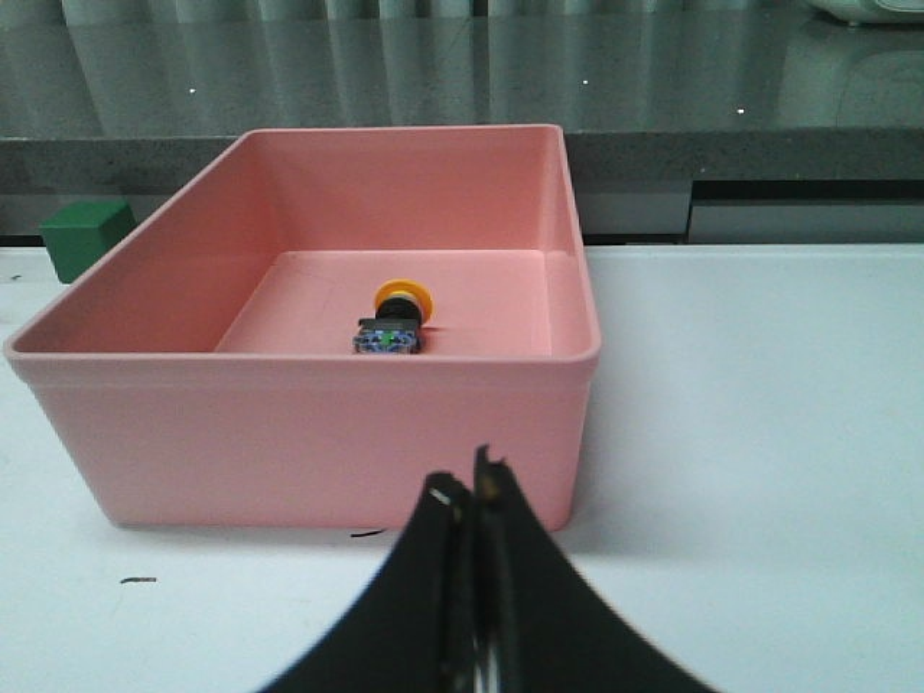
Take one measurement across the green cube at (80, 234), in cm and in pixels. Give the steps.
True size ≈ 6.9 cm
Opposite edges: (50, 257), (126, 202)
Size in the image = √((126 - 50)² + (257 - 202)²) = 94 px
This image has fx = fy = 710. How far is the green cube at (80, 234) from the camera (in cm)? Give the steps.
Distance from the camera = focal length · true size / size in the image = 710 · 6.9 / 94 = 52.1 cm
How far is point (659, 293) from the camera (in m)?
0.508
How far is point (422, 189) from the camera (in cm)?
54.9
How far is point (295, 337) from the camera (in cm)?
47.2
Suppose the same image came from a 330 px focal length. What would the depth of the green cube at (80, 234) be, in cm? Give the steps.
Distance from the camera = focal length · true size / size in the image = 330 · 6.9 / 94 = 24.2 cm
